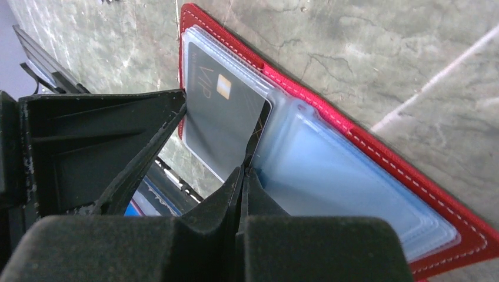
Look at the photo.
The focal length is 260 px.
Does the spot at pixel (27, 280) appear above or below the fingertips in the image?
Below

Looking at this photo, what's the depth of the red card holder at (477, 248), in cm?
Approximately 8.4 cm

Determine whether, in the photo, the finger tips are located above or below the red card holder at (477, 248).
Above

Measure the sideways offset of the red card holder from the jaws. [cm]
Right: 8.0 cm

